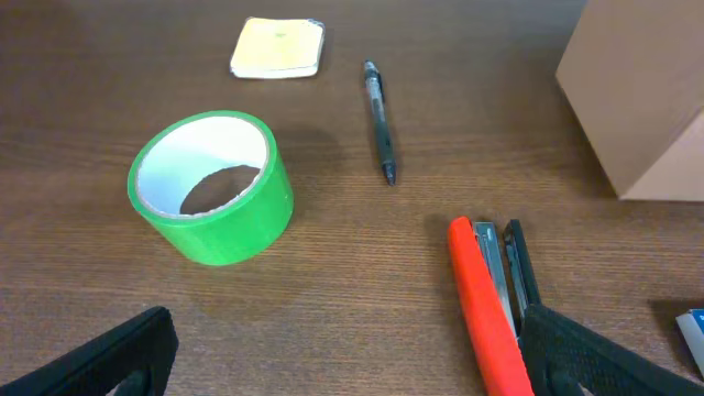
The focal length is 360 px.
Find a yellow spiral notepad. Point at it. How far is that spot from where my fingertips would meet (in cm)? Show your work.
Where the fingertips would meet: at (349, 325), depth: about 9.5 cm
Yellow spiral notepad: at (279, 43), depth: about 34.9 cm
Forward = object depth - fingertip depth = 34.9 - 9.5 = 25.4 cm
Right of the fingertips: about -7.1 cm
Down from the fingertips: about -18.6 cm
Distance = sqrt(forward^2 + right^2 + down^2) = sqrt(25.4^2 + (-7.1)^2 + (-18.6)^2) = 32.3 cm
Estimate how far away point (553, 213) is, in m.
0.230
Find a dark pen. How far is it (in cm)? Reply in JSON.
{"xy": [372, 77], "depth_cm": 31.3}
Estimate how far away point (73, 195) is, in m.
0.270
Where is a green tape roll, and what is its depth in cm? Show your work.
Position in the image: (218, 141)
Edge pixels: (178, 122), (246, 257)
Size in the image = sqrt((246 - 178)^2 + (257 - 122)^2) = 151 px
Real size: about 9.8 cm
Distance from the camera = focal length * real size / size in the image = 360 * 9.8 / 151 = 23.4 cm
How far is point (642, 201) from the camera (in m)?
0.229
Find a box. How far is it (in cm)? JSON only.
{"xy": [631, 64], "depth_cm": 20.2}
